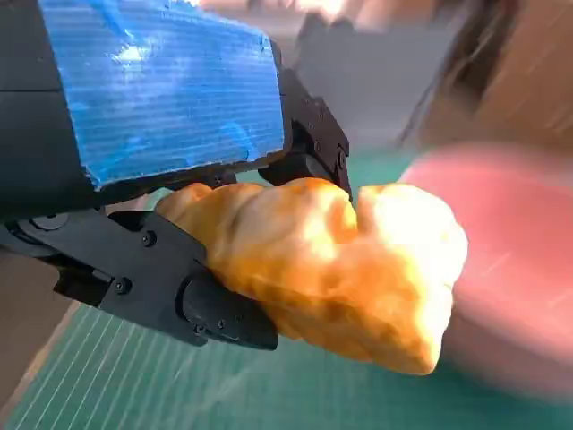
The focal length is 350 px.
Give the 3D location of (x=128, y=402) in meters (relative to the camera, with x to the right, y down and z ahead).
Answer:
(-0.101, 0.119, 0.224)

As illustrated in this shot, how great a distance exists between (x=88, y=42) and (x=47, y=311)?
290 mm

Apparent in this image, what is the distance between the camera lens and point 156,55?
0.199ft

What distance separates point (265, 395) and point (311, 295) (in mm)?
178

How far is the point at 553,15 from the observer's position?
1688 millimetres

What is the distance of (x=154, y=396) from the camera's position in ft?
0.748

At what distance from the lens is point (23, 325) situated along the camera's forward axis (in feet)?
0.861

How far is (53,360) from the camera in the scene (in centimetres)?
24.3

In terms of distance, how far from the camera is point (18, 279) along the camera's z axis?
0.296 meters

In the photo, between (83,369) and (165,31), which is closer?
(165,31)

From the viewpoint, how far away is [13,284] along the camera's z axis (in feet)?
0.958

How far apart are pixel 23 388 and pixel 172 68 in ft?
0.856

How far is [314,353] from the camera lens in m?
0.262

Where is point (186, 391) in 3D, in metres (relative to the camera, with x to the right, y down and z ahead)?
(-0.066, 0.116, 0.232)

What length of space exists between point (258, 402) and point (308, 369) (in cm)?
4.3

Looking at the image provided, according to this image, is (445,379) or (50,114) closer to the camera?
(50,114)

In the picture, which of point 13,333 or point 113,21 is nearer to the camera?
point 113,21

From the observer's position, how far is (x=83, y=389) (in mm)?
229

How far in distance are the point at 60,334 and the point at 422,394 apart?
10.46 inches

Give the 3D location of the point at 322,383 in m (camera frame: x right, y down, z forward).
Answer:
(0.026, 0.116, 0.243)

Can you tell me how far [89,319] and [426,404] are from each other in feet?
0.838
